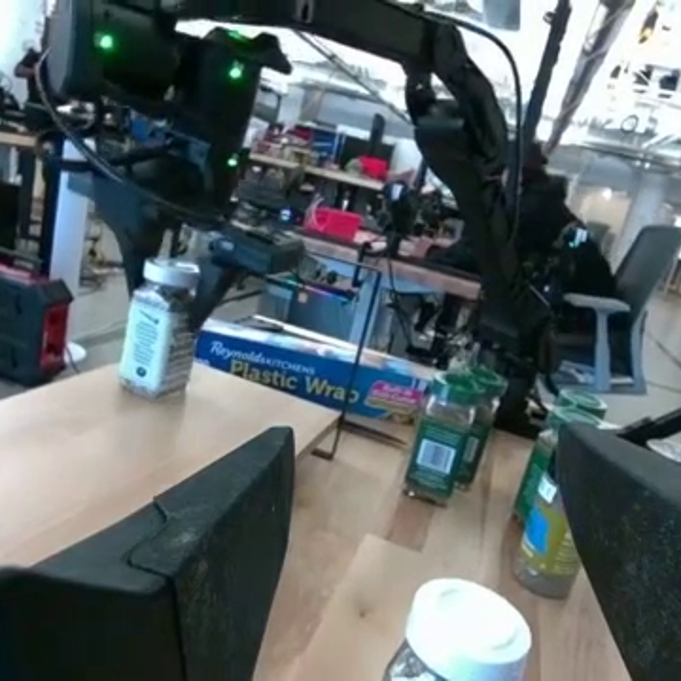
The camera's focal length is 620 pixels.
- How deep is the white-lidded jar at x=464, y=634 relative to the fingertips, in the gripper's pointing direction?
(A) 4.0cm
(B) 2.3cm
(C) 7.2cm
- C
